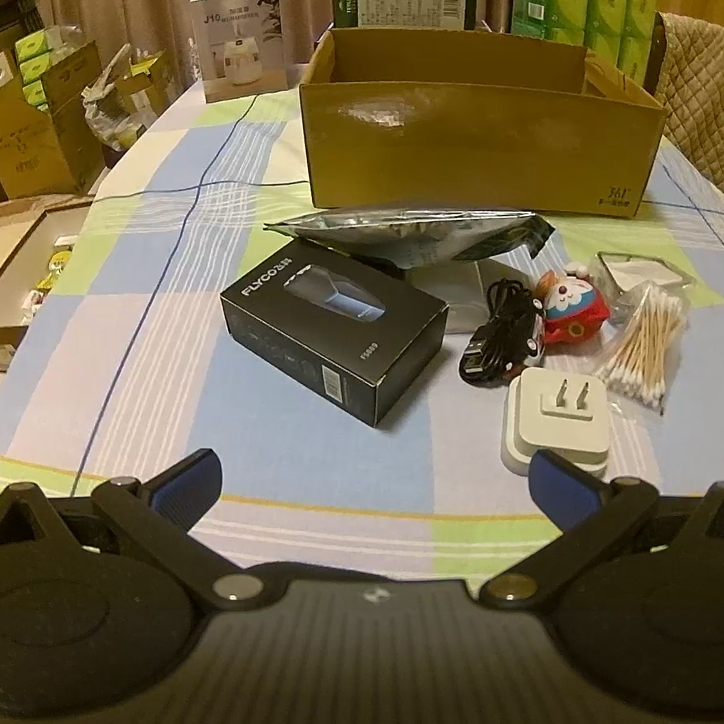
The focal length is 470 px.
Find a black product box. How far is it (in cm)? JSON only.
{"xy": [346, 329], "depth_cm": 26.6}
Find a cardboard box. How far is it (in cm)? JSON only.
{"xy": [436, 117], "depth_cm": 35.1}
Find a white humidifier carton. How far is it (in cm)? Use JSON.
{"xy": [238, 21], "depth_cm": 54.4}
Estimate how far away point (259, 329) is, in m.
0.281
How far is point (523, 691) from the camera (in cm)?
4.0
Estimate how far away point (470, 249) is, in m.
0.297
